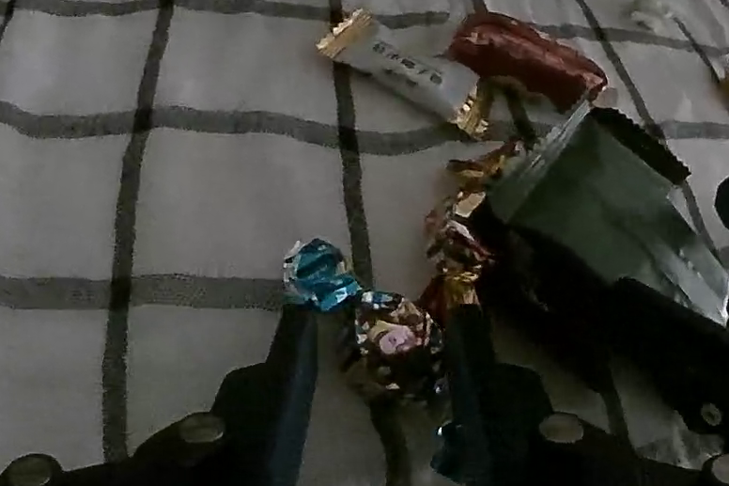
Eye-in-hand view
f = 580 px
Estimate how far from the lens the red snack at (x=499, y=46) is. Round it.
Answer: Depth: 0.18 metres.
